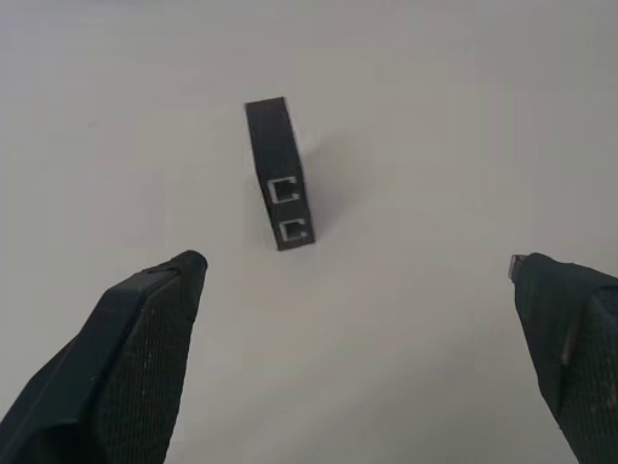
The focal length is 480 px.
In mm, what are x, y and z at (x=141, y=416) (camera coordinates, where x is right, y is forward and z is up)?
(-24, 69, -27)

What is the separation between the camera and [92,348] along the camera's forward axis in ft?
0.212

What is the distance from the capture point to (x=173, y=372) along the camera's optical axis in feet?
0.273

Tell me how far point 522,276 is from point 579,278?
0.019 m

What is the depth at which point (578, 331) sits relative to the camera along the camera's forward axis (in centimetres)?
7.4

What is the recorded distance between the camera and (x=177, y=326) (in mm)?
86

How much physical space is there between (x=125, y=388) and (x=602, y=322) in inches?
2.68

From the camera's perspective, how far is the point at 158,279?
83mm

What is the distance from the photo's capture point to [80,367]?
0.203 feet

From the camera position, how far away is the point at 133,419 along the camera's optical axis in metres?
0.067

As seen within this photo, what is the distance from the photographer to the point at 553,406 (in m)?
0.082

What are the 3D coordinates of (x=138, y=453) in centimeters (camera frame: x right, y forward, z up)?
(-2.4, 6.8, -3.2)

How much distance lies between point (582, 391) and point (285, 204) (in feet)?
0.499

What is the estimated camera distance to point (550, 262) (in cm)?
8.8

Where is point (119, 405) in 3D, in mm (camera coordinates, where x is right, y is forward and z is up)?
(-25, 63, -23)
